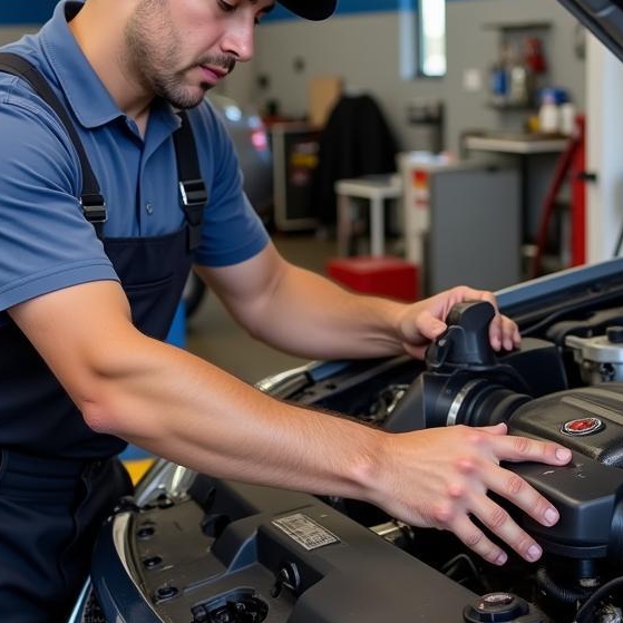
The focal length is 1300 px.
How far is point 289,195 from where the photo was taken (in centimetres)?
1009

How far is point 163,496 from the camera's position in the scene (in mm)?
1729

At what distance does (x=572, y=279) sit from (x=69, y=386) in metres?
1.00

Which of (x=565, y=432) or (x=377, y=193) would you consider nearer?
(x=565, y=432)

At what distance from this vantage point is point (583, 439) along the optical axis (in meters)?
1.41

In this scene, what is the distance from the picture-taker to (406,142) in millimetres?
9872

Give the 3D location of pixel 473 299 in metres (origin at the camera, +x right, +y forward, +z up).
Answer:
(0.23, 1.83, 0.02)

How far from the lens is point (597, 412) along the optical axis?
147 centimetres

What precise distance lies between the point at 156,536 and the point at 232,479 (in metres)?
0.16

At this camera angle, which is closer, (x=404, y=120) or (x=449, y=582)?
(x=449, y=582)

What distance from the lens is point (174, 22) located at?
1.52 meters

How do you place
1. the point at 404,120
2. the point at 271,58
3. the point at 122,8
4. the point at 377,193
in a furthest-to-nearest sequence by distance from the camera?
1. the point at 271,58
2. the point at 404,120
3. the point at 377,193
4. the point at 122,8

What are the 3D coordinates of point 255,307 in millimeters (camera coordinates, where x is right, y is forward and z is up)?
(-87, 2022, 7)

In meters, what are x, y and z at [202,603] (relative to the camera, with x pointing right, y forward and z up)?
(-0.12, 1.38, -0.31)

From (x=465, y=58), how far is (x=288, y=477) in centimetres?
781

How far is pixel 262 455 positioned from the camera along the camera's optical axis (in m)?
1.37

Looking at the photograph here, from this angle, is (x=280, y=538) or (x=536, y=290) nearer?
(x=280, y=538)

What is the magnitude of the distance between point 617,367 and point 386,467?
573mm

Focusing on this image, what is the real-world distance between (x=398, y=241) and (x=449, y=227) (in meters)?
2.38

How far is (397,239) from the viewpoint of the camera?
376 inches

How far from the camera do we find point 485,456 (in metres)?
1.32

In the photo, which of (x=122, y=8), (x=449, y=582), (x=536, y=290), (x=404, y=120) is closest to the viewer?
(x=449, y=582)

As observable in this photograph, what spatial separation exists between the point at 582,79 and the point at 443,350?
6.38 meters
